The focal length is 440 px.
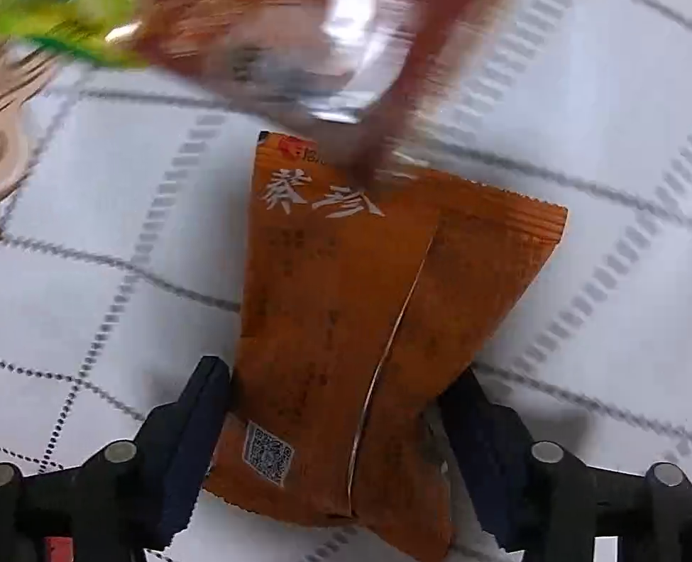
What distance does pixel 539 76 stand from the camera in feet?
0.30

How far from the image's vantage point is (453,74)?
3.80 inches

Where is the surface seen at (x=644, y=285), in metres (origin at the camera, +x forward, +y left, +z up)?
(0.092, -0.075, -0.002)

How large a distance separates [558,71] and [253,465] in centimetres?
13.0

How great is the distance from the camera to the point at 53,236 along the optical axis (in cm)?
11.7

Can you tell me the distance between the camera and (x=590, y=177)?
0.09 m

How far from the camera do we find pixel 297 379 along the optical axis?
0.10 meters

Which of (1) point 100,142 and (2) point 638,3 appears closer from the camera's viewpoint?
(2) point 638,3

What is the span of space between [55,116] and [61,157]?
0.045 feet

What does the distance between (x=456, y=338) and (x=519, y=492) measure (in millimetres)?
34

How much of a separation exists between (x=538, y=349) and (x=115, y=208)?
12.0cm

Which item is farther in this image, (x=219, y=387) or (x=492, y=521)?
(x=219, y=387)

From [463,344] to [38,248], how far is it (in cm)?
13.0

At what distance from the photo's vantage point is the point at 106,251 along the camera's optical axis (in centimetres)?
11.6

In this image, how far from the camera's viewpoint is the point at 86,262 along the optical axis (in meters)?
0.12

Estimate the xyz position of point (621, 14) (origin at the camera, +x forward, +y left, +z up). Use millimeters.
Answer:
(81, -72, 67)

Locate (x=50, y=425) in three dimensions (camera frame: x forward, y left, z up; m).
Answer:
(0.131, 0.110, -0.056)

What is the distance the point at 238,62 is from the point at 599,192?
96 mm

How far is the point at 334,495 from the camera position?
0.353ft

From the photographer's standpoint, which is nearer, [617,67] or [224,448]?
[617,67]

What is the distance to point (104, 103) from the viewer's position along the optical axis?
10.7cm
